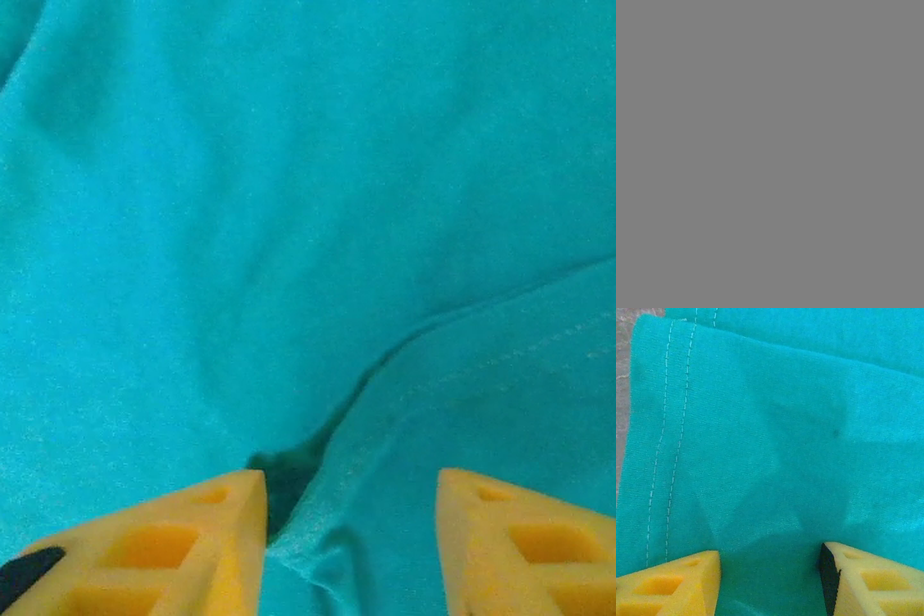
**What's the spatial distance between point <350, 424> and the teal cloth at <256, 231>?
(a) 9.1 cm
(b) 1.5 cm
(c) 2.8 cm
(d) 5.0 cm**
d

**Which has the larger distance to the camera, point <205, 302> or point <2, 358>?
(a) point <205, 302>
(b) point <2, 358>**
b

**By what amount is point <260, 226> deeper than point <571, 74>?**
2.9 cm

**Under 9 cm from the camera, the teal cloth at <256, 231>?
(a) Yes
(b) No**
b

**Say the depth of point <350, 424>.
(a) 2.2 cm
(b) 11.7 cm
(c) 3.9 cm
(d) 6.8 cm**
b

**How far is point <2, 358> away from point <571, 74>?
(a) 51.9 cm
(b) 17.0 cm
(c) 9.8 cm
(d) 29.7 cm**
b

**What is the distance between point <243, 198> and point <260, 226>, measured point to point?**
0.8 cm

